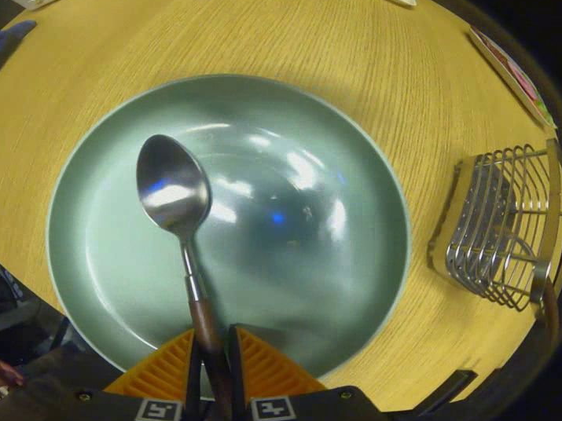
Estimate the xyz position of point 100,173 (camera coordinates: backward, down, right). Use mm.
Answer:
(-122, -28, -103)

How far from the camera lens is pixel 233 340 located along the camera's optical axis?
11.8 cm

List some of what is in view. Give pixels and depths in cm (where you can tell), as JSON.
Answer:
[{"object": "small square black-and-white marker", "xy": [158, 411], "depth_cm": 4.9}, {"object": "tabletop", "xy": [258, 25]}, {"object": "plate", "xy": [101, 269], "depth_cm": 12.5}]

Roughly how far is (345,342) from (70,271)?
6.84 inches

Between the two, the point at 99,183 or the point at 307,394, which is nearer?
the point at 307,394

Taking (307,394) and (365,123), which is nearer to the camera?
(307,394)

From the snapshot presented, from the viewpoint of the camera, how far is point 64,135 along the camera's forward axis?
0.136 m

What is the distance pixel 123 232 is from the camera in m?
0.130

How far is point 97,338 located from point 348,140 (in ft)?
0.642

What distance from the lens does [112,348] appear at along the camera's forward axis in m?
0.108

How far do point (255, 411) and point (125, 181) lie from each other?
147 millimetres

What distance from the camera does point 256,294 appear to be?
0.457 feet

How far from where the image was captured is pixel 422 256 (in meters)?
0.155

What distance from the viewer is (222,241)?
0.456 feet

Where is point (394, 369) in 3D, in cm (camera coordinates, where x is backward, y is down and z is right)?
(-15.1, 13.5, 10.1)

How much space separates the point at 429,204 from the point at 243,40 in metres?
0.184

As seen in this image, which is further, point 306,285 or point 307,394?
point 306,285

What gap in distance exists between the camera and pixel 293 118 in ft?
0.446
